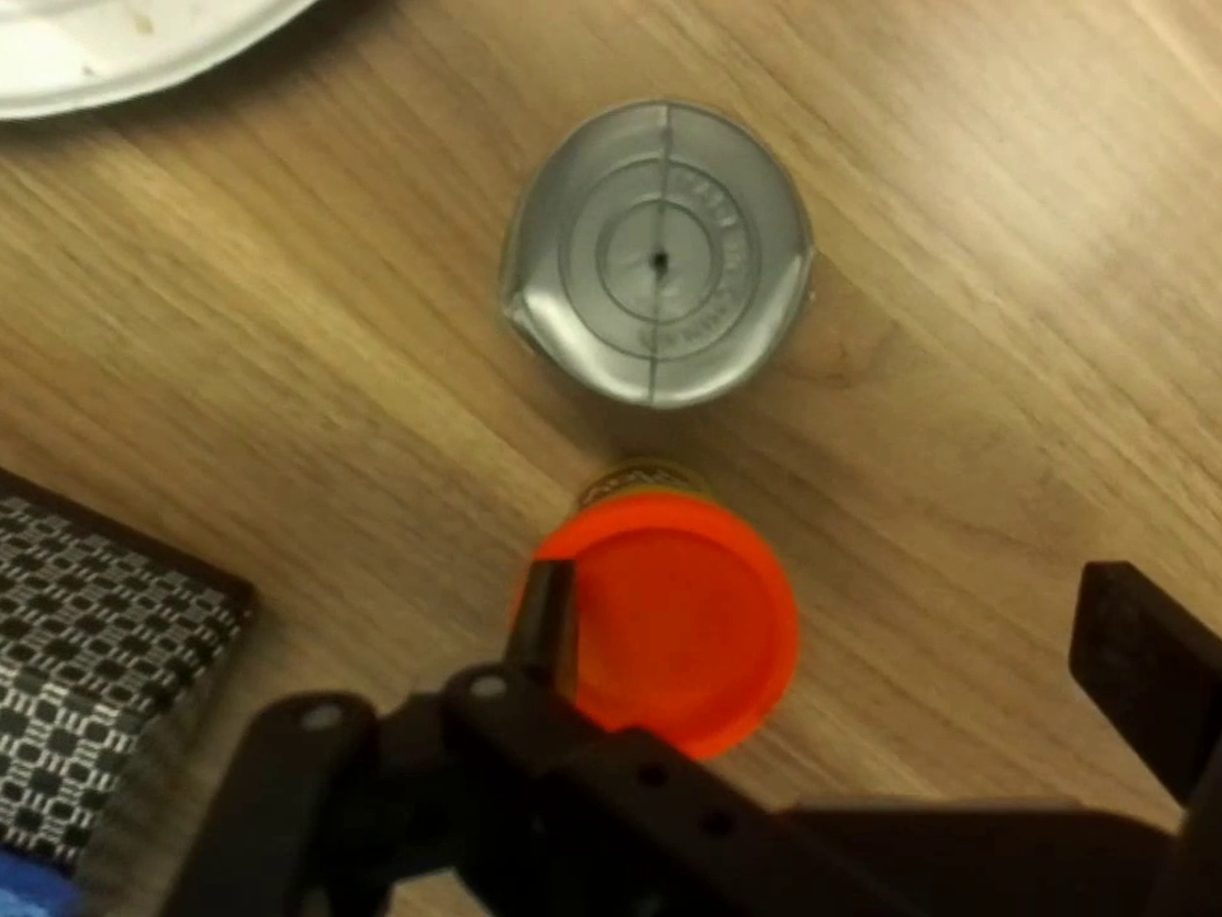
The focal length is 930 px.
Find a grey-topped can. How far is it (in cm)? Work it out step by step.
Position in the image: (657, 256)
Endpoints: (568, 374), (753, 135)
Size in pixels = sqrt((753 - 568)**2 + (374 - 135)**2) = 302 px
Actual size ~ 4.4 cm
Depth = focal length * actual size / size in pixels = 930 * 4.4 / 302 = 13.5 cm
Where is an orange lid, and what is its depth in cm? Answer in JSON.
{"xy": [685, 606], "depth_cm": 16.4}
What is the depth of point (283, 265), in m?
0.198
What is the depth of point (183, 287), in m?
0.198
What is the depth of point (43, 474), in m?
0.208
